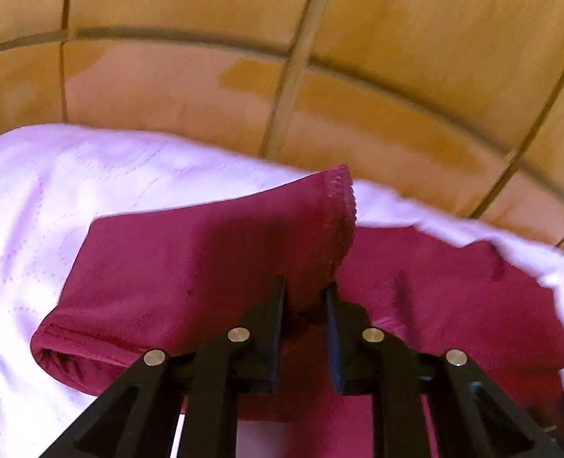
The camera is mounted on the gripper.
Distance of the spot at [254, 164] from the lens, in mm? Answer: The spot at [254, 164] sits about 355 millimetres away.
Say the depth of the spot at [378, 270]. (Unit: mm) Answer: Somewhere near 272 millimetres.
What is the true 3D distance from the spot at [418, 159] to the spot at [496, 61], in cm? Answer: Around 21.8 centimetres, point to point.
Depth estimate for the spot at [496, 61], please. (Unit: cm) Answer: Somewhere near 25.1 centimetres.
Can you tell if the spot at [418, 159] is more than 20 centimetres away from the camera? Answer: Yes.
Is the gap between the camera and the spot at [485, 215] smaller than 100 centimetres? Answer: Yes.
